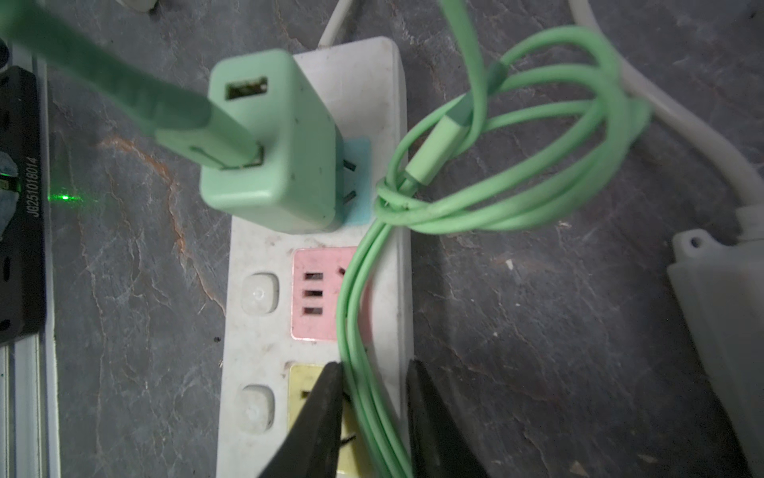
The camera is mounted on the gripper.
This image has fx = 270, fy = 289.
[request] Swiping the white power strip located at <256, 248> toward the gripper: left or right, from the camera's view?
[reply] Right.
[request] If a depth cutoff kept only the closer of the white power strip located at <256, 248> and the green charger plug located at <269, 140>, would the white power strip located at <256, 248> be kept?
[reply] No.
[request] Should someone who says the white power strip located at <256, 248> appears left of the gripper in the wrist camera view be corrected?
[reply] No.
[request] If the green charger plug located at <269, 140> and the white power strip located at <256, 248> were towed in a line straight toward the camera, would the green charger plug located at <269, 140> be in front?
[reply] Yes.
